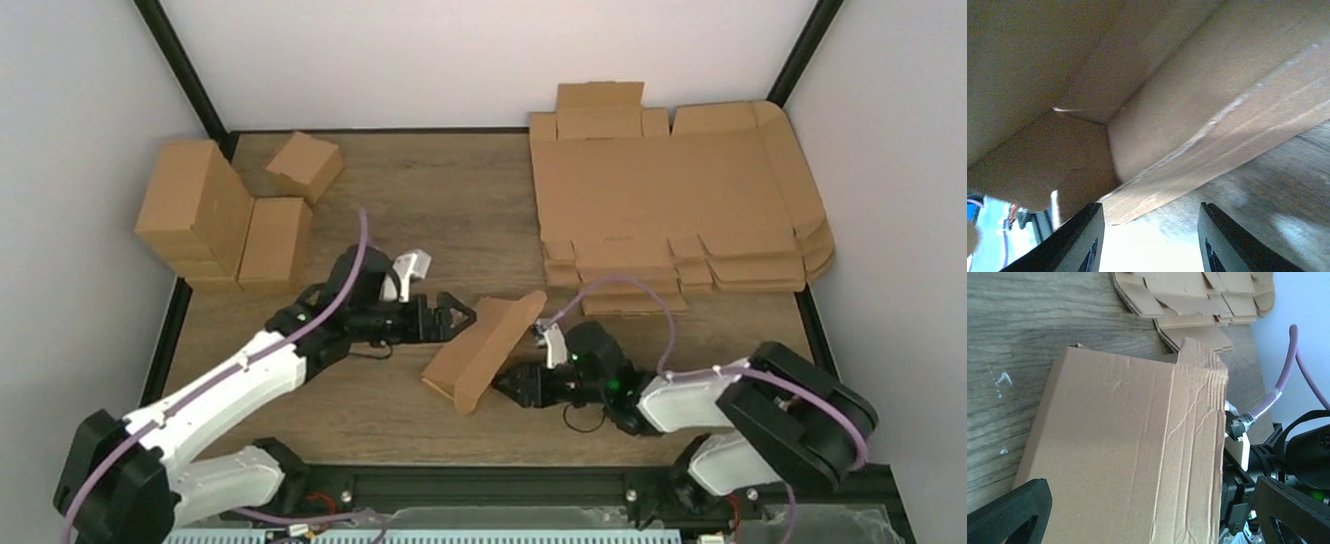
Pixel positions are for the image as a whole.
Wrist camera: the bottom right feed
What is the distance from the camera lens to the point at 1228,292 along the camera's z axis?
496 millimetres

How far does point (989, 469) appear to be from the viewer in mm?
178

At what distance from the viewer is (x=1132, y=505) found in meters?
0.152

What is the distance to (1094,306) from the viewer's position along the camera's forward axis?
0.878 ft

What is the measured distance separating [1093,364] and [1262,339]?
0.620 metres

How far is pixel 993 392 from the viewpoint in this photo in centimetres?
18.6

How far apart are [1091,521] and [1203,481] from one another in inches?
3.31

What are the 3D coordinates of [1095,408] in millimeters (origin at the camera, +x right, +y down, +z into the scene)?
(-42, -1, 169)

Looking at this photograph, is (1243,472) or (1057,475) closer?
(1057,475)

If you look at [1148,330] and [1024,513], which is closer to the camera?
[1024,513]

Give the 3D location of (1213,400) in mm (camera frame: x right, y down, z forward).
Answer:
(52, -8, 186)

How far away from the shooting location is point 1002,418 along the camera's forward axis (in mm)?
188

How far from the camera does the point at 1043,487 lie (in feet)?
0.296

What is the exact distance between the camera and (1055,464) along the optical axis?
0.154 metres

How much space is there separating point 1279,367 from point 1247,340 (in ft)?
0.454

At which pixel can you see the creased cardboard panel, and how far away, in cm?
(1125, 442), 16.5 cm

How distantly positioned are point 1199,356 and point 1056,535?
176 millimetres
